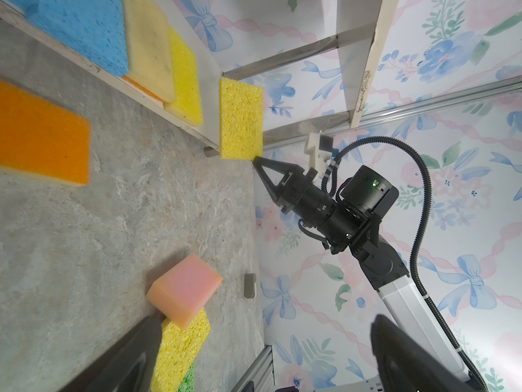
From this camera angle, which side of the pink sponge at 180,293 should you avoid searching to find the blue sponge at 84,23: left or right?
Right
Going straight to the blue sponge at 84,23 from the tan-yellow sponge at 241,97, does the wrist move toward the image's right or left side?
Left
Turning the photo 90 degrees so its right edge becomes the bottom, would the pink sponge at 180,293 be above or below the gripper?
Above
